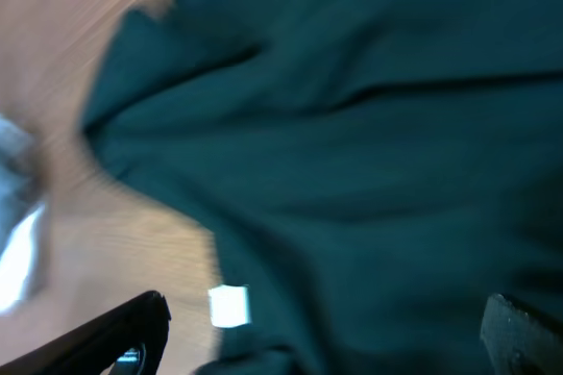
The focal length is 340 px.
After a quarter turn to the left, which edge would the cloth at pixel <404, 145> be closer to, the bottom or top? top
If you swept your gaze across the photo from one side edge to the other, which edge, right or left, should you start from to reach the cloth at pixel <404, 145> as late as possible? left
